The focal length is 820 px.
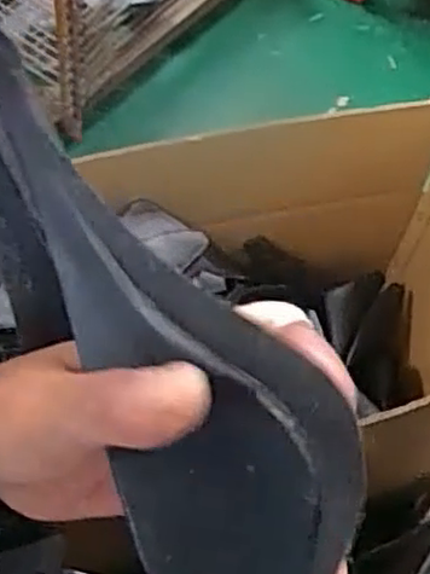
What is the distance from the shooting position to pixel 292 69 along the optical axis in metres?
1.80

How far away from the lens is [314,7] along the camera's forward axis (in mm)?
1942

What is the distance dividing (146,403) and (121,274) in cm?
4.4

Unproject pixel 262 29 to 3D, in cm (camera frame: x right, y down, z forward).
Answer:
(10.0, -54.3, 183.3)

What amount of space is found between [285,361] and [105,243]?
64 mm

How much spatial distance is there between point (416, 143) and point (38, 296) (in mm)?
832

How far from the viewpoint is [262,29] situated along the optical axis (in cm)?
183.3

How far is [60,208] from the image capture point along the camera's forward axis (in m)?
0.23

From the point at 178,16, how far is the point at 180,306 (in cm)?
153.8

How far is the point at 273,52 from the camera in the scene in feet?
5.96

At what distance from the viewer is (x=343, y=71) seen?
178.5 centimetres

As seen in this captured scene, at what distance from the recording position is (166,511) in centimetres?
21.3

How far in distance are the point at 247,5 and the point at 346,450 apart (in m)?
1.80

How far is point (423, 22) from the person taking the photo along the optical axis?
188.3 centimetres

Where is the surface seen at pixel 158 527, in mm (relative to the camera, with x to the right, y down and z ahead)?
(-15, 64, 213)

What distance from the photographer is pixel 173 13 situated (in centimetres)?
163.8

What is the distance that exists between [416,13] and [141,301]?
1.85 m

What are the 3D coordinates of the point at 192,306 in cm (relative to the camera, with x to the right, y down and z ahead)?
(-0.6, 0.5, 20.0)
